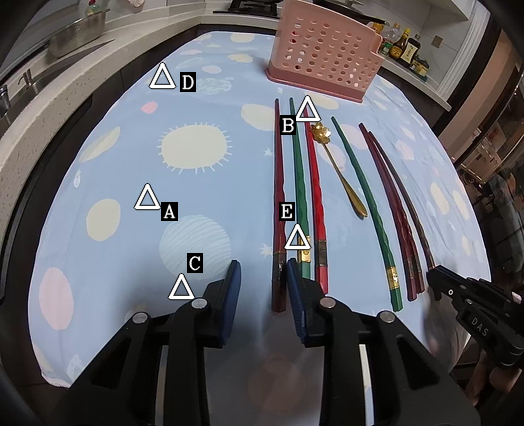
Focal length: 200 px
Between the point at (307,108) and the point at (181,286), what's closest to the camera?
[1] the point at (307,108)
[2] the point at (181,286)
[2]

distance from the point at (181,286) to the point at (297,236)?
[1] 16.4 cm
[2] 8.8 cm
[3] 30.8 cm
[2]

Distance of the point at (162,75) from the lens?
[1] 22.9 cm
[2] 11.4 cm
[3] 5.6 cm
[1]

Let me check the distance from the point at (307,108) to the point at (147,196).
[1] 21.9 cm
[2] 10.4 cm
[1]

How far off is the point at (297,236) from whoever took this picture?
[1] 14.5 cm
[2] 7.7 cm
[1]

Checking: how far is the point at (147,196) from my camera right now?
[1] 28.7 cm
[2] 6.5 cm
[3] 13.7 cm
[3]

